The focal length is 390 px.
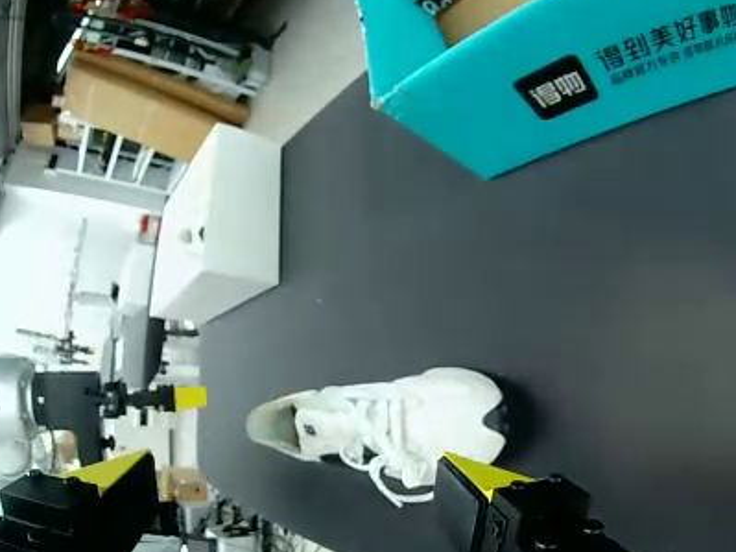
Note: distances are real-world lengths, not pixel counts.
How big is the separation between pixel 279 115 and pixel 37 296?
11.545ft

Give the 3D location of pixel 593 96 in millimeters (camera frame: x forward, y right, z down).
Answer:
(249, 183, -143)

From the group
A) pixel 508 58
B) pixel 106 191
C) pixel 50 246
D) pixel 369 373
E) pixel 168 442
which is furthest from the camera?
pixel 106 191

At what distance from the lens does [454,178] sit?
0.417m

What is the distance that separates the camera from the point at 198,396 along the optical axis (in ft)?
1.168

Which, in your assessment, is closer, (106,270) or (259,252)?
(259,252)

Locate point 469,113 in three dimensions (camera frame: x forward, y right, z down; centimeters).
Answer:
(28.6, 8.4, -12.9)

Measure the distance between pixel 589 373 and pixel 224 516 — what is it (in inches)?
90.73

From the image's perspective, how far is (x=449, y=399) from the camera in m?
0.300

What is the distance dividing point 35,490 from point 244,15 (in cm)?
543.1

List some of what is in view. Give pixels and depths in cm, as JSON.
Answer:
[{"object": "sneaker", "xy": [388, 418], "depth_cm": 31.3}]

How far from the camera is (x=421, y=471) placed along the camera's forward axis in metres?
0.295

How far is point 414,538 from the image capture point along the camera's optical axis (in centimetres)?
34.3

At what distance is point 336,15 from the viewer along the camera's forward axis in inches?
94.38

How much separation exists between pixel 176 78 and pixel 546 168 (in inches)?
139.41

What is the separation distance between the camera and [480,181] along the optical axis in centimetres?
39.0

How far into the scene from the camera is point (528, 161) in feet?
1.141
